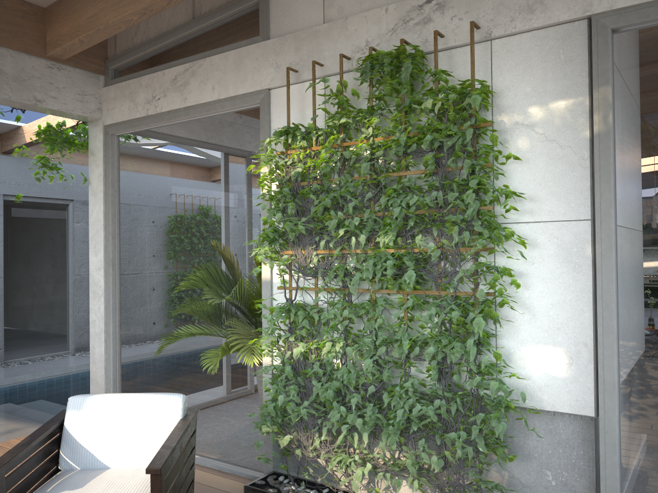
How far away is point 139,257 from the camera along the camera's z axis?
15.2 feet

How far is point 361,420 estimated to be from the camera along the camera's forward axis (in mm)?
3085

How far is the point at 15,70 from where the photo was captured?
168 inches

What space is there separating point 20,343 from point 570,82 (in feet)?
27.8

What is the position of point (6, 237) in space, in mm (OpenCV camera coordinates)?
(-4753, -137, 8404)

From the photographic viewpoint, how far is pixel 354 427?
3274 mm

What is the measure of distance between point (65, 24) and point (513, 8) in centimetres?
325

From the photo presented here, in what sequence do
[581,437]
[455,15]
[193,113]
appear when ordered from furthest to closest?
[193,113] > [455,15] > [581,437]

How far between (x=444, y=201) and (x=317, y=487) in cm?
197

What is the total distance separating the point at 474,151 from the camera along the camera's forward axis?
2830mm

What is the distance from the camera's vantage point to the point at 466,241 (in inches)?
114

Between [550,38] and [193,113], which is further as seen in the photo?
[193,113]

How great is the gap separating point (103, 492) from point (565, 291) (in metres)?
2.42

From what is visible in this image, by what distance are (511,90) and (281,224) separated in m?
1.54

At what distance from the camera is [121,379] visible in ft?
15.6

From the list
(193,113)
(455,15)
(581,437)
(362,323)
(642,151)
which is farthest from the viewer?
(193,113)

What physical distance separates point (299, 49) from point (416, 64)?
36.5 inches

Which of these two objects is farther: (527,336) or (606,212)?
(527,336)

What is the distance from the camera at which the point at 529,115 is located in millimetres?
2883

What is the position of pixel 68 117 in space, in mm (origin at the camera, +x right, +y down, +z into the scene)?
(-2176, -1081, 4759)

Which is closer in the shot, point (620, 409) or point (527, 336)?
point (620, 409)

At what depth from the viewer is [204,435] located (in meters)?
4.21

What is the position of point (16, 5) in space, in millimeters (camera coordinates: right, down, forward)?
(-2334, -1801, 4254)
